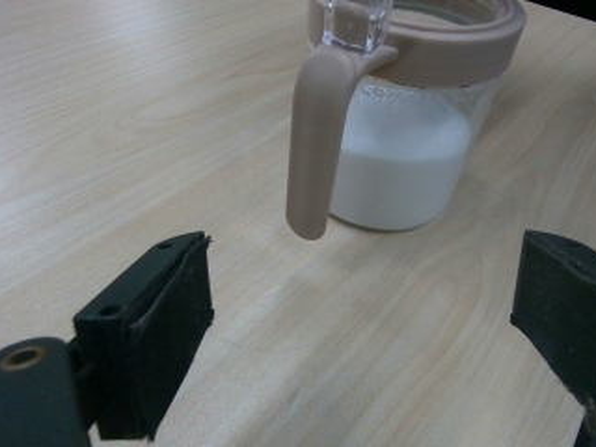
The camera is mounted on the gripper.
### Tell me which of the spot at pixel <151, 205> and the spot at pixel <585, 317> is more distant from the lens.
The spot at pixel <151, 205>

### From the camera, how far is the spot at pixel <148, 105>, in centimeters?
25.9 cm

### What distance separates the spot at pixel <88, 270> from the camera, in centimeters?
17.5 cm

### Please give distance of the spot at pixel <585, 317> from the spot at pixel <148, 105>. I need it in centimeters.
25.6 cm

### Estimate depth: the spot at pixel <121, 168>. I need it in centimeters.
21.8 cm

### Distance of the spot at pixel <352, 231> from the lens, in centimeters?
19.2 cm

### Distance of the spot at pixel <526, 313> from the lens, in centimeters?
8.7 cm

